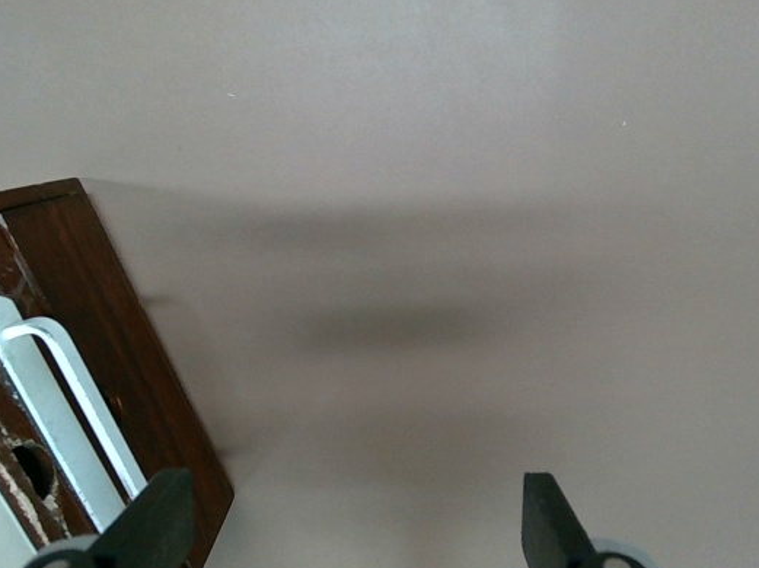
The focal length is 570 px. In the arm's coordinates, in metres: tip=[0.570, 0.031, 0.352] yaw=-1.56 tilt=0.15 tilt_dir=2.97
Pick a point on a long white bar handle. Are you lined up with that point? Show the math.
Long white bar handle: pixel (60, 402)
Spot straight below the gripper: (389, 209)
Error right in the picture: about -0.225 m
Error up in the picture: about -0.102 m
Picture right, in the arm's axes = (cos(yaw), sin(yaw)) = (cos(-1.56), sin(-1.56)) = (0.011, -1.000)
Picture up, in the arm's axes = (-sin(yaw), cos(yaw)) = (1.000, 0.011)
Move = error right * picture right + error up * picture up = -0.225 * (0.011, -1.000) + (-0.102) * (1.000, 0.011) = (-0.104, 0.224) m
Target = tip + move = (0.570, 0.031) + (-0.104, 0.224) = (0.466, 0.255) m
Distance to move = sqrt((-0.104)^2 + 0.224^2) = 0.247 m
Lined up (within 0.02 m)? 0.247 >= 0.02, so no
